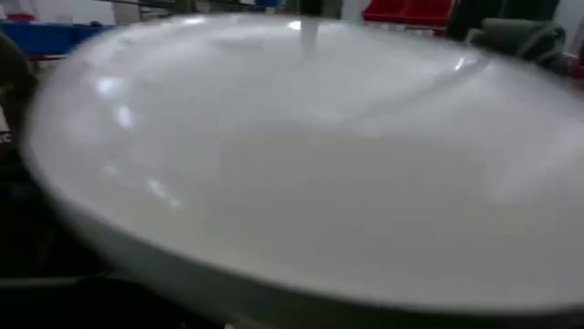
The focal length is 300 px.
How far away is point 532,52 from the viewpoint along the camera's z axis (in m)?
0.314

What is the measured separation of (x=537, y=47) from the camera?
0.313m
